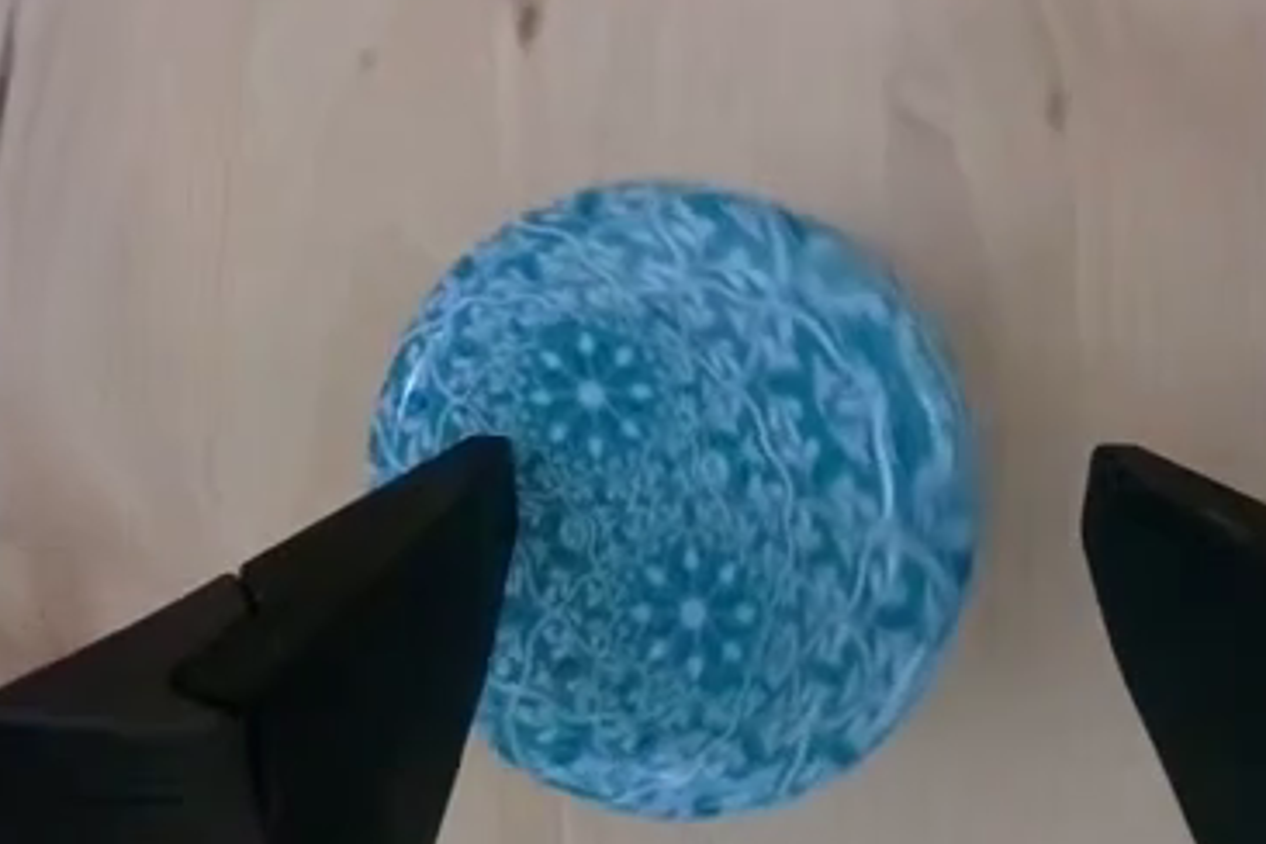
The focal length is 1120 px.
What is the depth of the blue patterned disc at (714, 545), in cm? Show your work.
Actual size ~ 6.4 cm
Endpoints: (571, 197), (813, 786)
Size in the image = sqrt((813 - 571)**2 + (786 - 197)**2) = 637 px
Depth = focal length * actual size / size in the image = 1120 * 6.4 / 637 = 11.3 cm
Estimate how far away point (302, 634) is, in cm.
6.6
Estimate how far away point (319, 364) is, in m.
0.157
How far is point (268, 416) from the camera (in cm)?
15.9
